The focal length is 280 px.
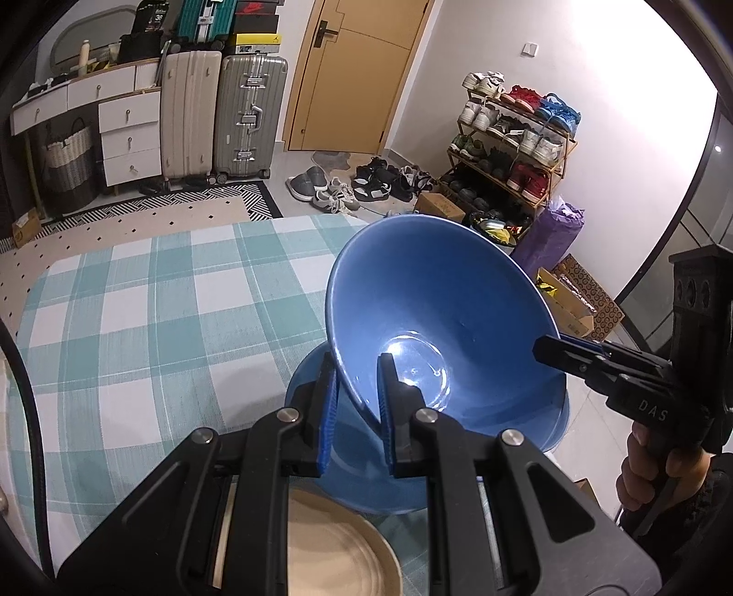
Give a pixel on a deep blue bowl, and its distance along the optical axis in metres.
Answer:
(435, 284), 0.207 metres

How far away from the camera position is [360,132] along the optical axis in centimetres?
261.6

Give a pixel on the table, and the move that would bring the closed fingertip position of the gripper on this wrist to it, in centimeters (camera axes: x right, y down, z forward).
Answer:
(137, 321), offset (-36.1, 2.2, 22.4)

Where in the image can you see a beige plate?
(338, 550)

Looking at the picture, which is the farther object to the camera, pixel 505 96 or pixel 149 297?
pixel 505 96

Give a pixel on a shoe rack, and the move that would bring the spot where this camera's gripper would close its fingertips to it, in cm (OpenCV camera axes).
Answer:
[512,138], offset (99.5, -99.0, 128.8)

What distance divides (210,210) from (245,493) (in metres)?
1.687

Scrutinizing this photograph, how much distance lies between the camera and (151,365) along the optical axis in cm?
31.8

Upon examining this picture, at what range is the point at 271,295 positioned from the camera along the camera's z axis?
0.476 meters

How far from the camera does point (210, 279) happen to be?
0.461m

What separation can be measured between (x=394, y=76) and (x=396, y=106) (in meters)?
0.358

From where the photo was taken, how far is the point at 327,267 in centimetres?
56.5

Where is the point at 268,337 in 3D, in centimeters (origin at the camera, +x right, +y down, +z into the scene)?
(-13.9, 7.8, 41.7)

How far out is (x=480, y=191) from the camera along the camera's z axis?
6.120 feet

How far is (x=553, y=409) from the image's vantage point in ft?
0.472

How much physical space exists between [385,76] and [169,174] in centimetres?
217.5

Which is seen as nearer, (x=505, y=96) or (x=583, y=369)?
(x=583, y=369)

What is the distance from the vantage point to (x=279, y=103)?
1408mm

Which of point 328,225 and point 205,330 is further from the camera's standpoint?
point 328,225

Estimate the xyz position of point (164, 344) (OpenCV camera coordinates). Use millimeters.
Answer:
(-294, 88, 348)

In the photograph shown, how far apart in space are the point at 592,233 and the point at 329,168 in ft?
7.055
